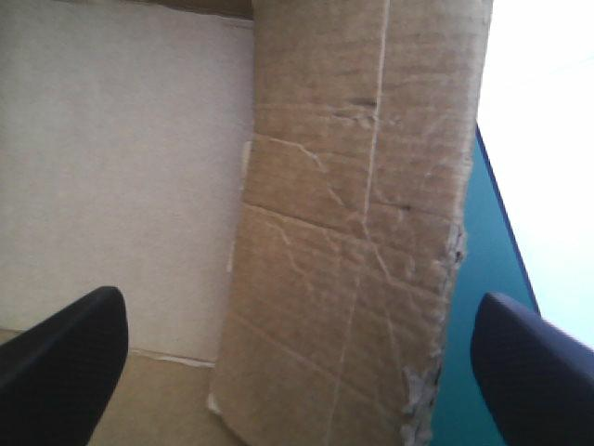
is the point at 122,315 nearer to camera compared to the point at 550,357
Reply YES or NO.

NO

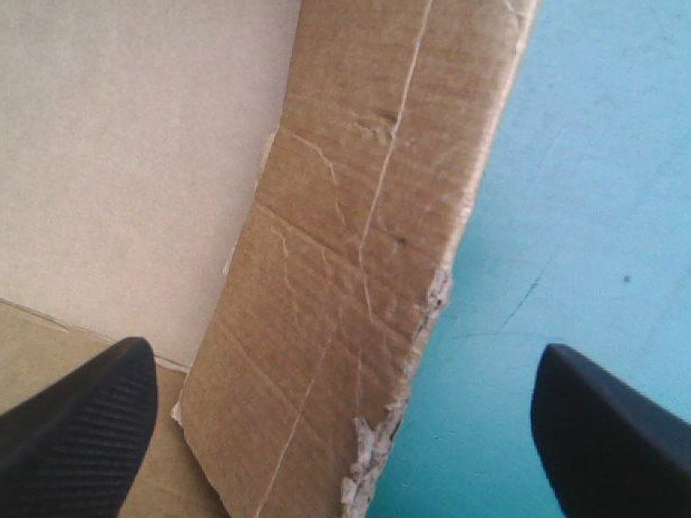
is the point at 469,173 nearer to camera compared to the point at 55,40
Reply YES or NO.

YES

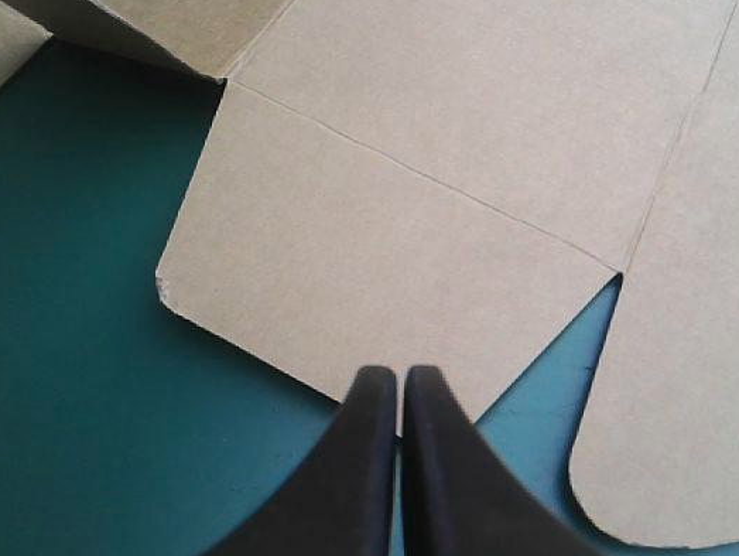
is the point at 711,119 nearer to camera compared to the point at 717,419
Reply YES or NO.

NO

